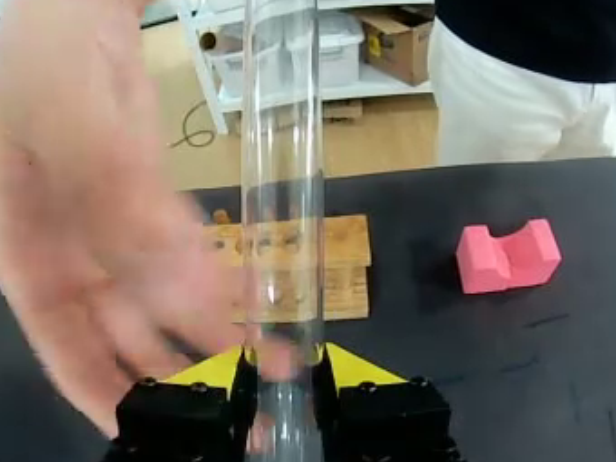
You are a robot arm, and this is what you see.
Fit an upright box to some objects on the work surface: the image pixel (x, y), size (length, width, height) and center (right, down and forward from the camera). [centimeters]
1. pink foam block: [529, 256], [8.3, 4.1, 4.1], [16.3, 2.5, 28.6] cm

